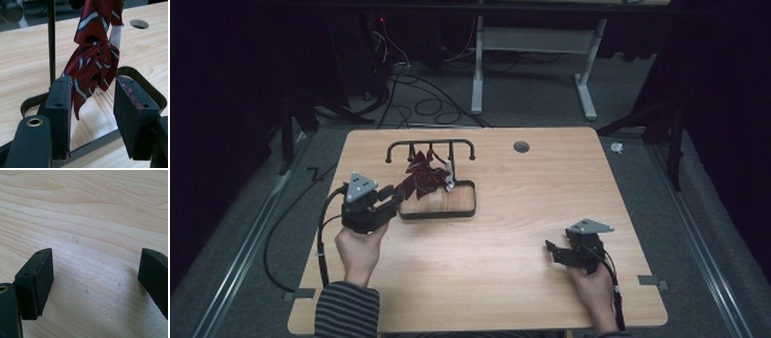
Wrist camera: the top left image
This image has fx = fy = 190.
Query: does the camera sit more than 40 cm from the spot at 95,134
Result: No.
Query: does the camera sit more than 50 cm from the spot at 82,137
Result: No.
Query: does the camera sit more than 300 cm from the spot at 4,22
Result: No.
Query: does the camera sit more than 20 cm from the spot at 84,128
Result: Yes.
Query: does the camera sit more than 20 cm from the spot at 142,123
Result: No.
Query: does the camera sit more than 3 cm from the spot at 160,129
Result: Yes.
